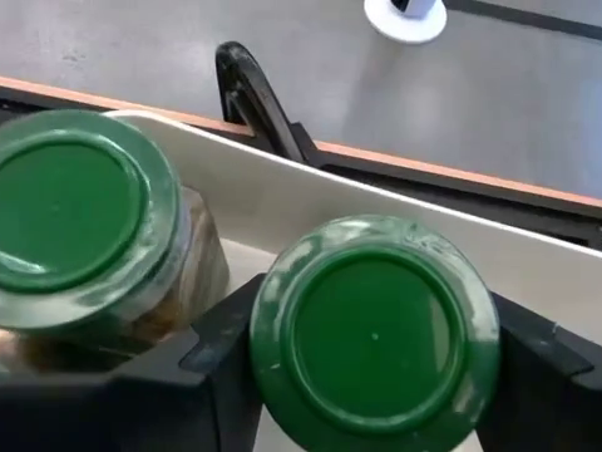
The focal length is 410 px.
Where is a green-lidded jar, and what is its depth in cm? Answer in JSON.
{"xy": [374, 324], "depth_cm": 7.1}
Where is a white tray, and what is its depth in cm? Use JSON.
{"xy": [274, 199], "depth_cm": 13.9}
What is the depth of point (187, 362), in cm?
6.1
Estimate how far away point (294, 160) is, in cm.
17.7
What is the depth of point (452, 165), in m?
1.231
